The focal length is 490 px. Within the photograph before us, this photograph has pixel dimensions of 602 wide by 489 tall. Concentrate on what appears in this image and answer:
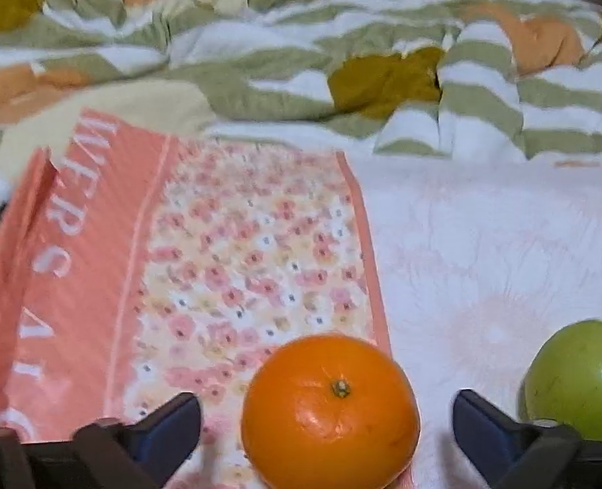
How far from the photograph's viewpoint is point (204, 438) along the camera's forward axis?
17.5cm

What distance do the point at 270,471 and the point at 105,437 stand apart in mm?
61

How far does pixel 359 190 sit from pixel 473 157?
0.308 m

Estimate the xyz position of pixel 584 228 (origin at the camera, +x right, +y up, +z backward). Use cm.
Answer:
(15.7, 1.2, -24.3)

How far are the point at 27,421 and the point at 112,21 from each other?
772 millimetres

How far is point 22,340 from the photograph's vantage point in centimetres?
19.6

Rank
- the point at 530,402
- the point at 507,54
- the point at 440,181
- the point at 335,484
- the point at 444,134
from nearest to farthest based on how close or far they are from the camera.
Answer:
the point at 335,484 < the point at 530,402 < the point at 440,181 < the point at 444,134 < the point at 507,54

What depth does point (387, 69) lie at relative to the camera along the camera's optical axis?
25.56 inches

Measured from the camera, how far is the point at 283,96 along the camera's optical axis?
0.627 metres

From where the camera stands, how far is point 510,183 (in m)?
0.270

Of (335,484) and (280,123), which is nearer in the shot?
(335,484)

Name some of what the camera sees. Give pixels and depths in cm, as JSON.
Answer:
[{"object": "striped floral quilt", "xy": [261, 43], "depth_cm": 70.6}, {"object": "large orange", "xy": [329, 421], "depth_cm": 13.8}]

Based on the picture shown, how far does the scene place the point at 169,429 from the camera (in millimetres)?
121

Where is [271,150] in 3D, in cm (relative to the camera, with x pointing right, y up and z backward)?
(-2.0, 6.2, -32.3)

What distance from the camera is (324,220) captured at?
0.808 ft

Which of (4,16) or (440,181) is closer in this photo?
(440,181)

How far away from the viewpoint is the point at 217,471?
0.546 feet

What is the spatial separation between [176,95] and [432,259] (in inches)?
18.63
